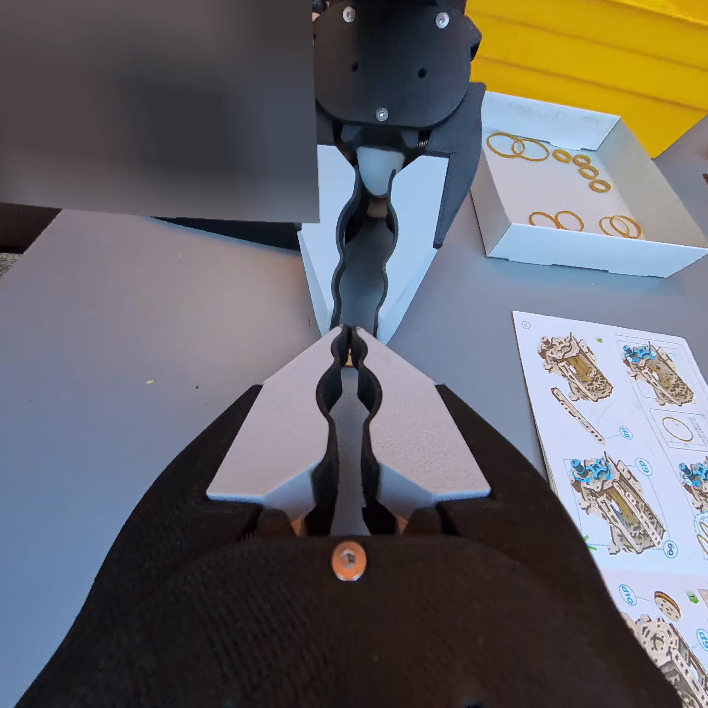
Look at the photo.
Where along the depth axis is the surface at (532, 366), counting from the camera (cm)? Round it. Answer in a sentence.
Seen from the camera, the surface at (532, 366) lies at a depth of 20 centimeters.

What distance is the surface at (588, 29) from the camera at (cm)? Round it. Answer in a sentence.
The estimated depth of the surface at (588, 29) from the camera is 25 centimeters.

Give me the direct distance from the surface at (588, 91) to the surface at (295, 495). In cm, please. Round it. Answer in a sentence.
The distance of the surface at (588, 91) from the surface at (295, 495) is about 44 centimeters.

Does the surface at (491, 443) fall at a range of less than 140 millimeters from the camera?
yes

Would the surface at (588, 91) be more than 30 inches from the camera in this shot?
no

